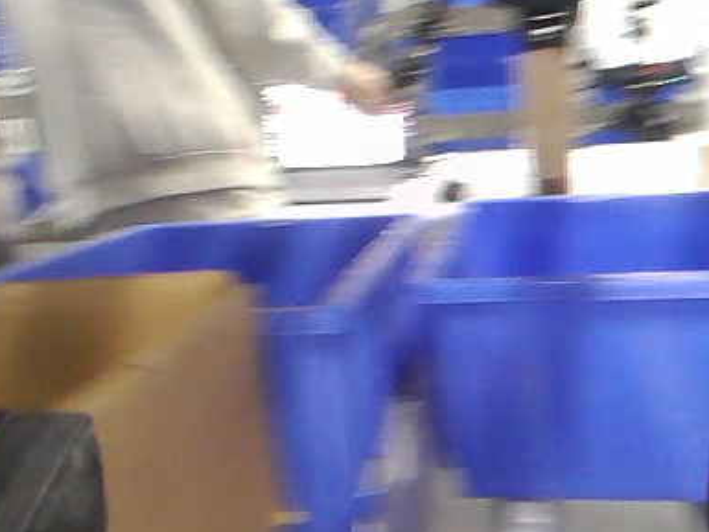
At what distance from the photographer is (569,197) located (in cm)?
101.4

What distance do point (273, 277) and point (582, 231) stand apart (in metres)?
0.349

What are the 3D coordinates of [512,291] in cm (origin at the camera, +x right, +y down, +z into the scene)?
(11.1, 1.8, 63.9)

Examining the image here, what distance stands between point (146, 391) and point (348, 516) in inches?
9.32

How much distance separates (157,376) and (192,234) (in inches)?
22.25

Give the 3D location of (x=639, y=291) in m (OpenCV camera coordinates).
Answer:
(0.190, 0.017, 0.602)

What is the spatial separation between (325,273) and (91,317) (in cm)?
37.6

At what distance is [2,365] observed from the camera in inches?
24.42

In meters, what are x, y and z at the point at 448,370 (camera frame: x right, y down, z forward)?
(0.069, 0.077, 0.674)

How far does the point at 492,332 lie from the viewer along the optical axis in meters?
0.653

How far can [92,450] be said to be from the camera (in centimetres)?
12.1

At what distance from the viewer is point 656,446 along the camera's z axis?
0.639 m

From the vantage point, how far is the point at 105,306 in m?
0.609

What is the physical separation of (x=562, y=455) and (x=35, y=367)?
0.371 m

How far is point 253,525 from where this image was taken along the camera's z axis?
554 millimetres

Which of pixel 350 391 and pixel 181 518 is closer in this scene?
pixel 181 518

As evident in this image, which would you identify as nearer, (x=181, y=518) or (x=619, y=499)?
(x=181, y=518)

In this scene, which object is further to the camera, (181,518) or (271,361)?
(271,361)

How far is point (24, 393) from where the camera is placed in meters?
0.621

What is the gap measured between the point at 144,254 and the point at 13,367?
347 millimetres

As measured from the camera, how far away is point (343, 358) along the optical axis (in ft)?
1.903
